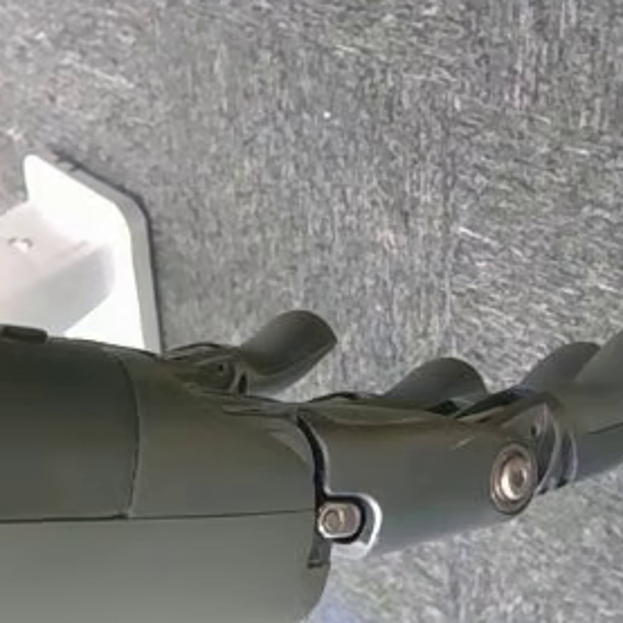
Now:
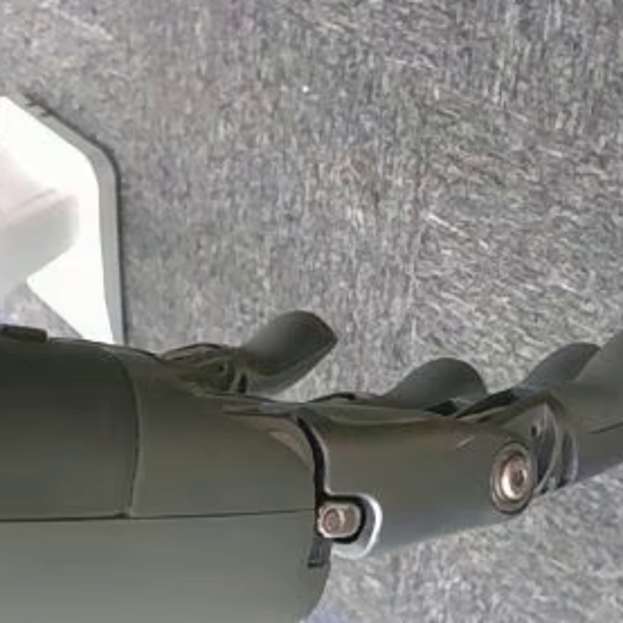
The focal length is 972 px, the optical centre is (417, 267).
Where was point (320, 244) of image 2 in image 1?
[353, 269]
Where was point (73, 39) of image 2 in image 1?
[95, 91]
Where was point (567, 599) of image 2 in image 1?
out of view
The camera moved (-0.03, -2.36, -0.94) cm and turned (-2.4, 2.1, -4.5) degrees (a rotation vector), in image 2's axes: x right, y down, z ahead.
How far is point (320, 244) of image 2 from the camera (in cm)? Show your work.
Match in image 1: (353, 269)
Lens distortion: small
With the camera's turn undone = (353, 269) rotated by (2.4, -2.1, 4.5) degrees = (319, 222)
Parallax in y = 222 - 244 = -22 px
Pixels from centre = 222 - 267 = -45 px
Depth = (focal length * move down - pixels from centre * move ahead) / parallax = (972 * (-2.36) - (-45) * (-0.94)) / (-22) = (-2293.92 - 42.3) / (-22) = -2336.22 / (-22) = 106.2 cm
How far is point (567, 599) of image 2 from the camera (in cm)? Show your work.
Match in image 1: out of view, so can't triangulate
Estimated depth: about 94.4 cm
